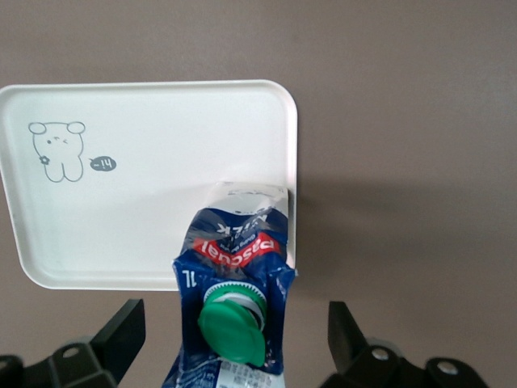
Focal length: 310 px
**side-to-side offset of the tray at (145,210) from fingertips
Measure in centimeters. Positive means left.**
11.2

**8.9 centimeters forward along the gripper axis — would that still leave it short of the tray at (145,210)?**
Yes

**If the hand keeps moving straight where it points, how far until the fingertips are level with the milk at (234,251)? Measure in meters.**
0.006

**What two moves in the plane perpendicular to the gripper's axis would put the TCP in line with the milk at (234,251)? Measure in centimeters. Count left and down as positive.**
[0.3, -2.9]

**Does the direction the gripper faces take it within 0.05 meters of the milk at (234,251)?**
Yes

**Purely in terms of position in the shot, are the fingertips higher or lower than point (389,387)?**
Higher

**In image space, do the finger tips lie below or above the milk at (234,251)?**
Below

